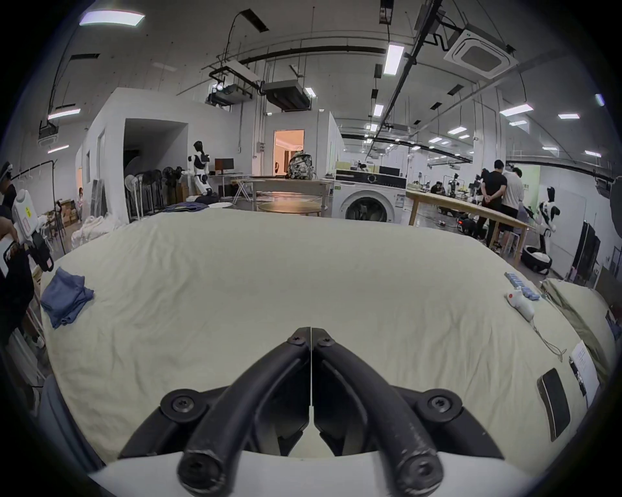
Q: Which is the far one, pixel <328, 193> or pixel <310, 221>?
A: pixel <328, 193>
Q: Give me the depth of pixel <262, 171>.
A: around 6.27 metres
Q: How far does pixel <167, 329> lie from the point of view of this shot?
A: around 0.24 metres
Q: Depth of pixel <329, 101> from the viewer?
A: around 7.15 metres
